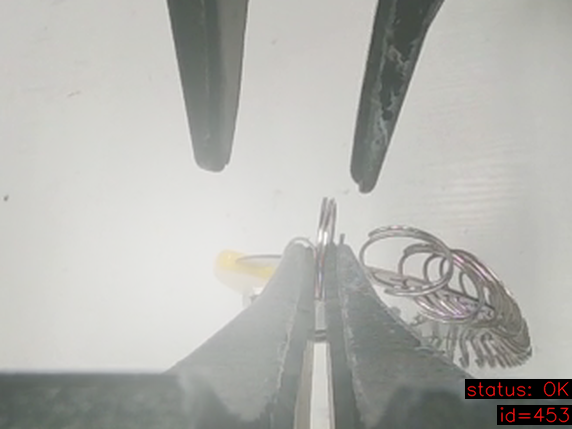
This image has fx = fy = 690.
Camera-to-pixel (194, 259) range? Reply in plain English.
I'd say 49.5 centimetres.
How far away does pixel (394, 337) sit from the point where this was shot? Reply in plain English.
About 9.3 centimetres.
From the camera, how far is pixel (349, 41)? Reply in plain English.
Close to 51.3 centimetres.
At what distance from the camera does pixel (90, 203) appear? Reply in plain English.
53.5 centimetres.
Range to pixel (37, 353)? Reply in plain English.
It's about 50.9 centimetres away.
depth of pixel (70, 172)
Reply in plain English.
Estimated at 55.0 centimetres.
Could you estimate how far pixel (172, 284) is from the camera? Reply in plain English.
Around 49.4 centimetres.
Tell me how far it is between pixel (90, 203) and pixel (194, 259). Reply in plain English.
Close to 10.3 centimetres.
